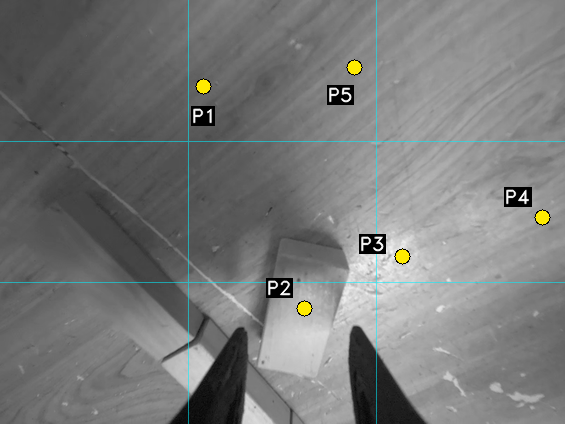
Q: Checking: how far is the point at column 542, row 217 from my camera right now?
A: approx. 0.093m
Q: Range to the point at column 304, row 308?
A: approx. 0.101m
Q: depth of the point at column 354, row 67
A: approx. 0.080m
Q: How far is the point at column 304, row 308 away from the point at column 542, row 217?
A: approx. 0.107m
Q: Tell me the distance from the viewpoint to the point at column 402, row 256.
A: approx. 0.104m
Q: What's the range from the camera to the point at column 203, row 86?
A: approx. 0.087m
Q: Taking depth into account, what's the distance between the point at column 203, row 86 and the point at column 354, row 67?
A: approx. 0.055m
